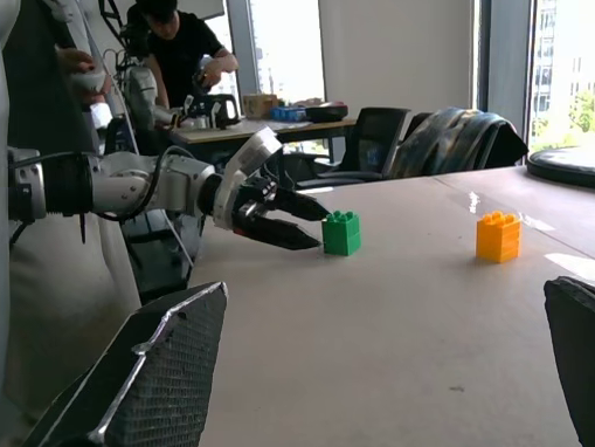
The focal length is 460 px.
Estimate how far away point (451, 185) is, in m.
0.763
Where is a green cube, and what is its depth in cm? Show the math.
Position in the image: (343, 240)
Opposite edges: (341, 212), (341, 255)
Apparent size = 255 − 212 = 43 px
Actual size ≈ 4.5 cm
Distance = focal length × actual size / apparent size = 460 × 4.5 / 43 = 48.1 cm
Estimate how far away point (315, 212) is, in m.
0.496
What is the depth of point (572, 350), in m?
0.088
